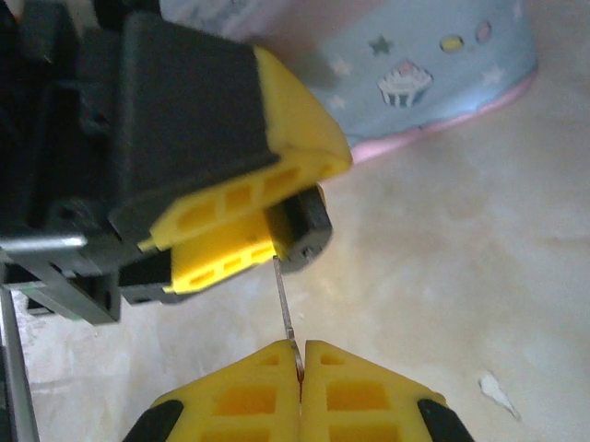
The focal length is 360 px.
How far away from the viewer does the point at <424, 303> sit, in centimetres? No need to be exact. 12 cm
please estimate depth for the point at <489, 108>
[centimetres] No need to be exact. 13 cm
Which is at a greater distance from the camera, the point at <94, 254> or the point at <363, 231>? The point at <363, 231>
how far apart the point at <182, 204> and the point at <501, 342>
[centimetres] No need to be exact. 9 cm
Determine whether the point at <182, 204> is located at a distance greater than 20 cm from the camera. No
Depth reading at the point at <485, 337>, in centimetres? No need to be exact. 10 cm
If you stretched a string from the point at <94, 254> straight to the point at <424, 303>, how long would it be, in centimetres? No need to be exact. 10 cm
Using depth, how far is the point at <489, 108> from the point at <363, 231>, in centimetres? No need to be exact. 6 cm
